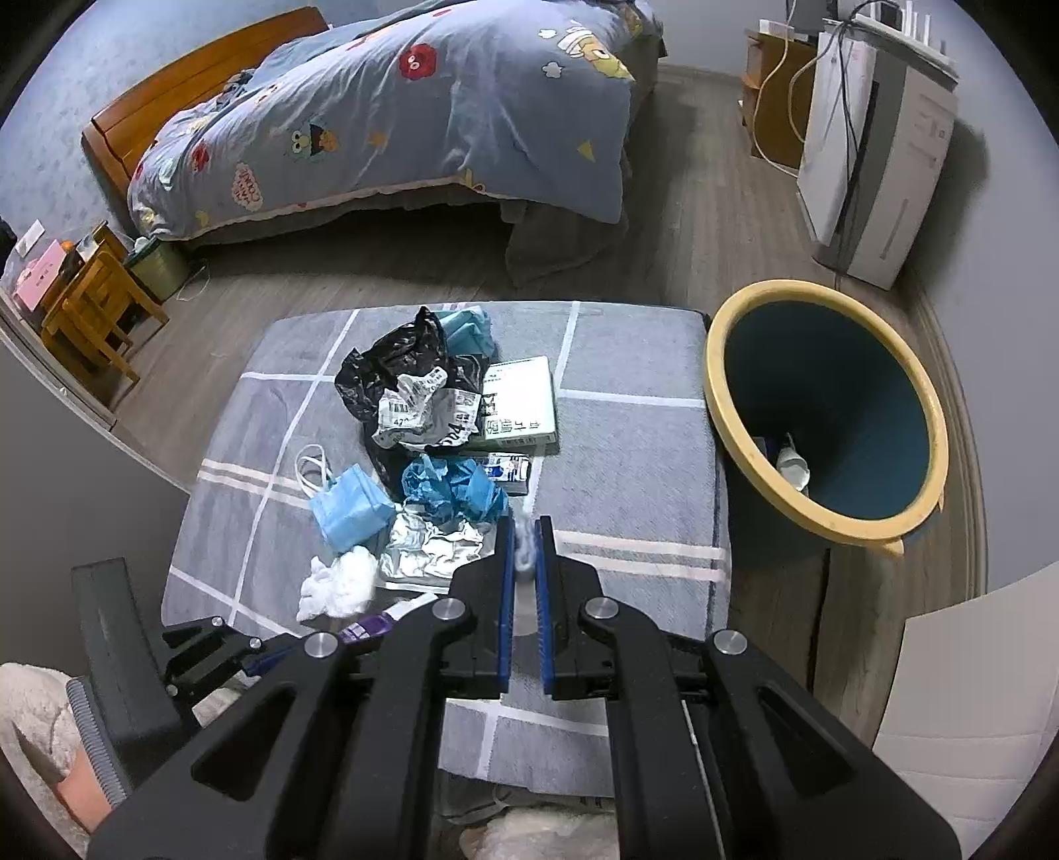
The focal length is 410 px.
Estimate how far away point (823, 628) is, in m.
0.379
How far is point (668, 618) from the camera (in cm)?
23.3
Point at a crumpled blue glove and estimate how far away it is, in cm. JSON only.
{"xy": [451, 490], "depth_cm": 27.3}
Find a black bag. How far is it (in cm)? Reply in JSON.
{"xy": [391, 378], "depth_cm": 31.3}
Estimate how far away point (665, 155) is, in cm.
102.7
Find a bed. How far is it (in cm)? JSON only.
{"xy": [431, 120], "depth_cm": 52.7}
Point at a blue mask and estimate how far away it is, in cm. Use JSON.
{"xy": [348, 507], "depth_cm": 27.5}
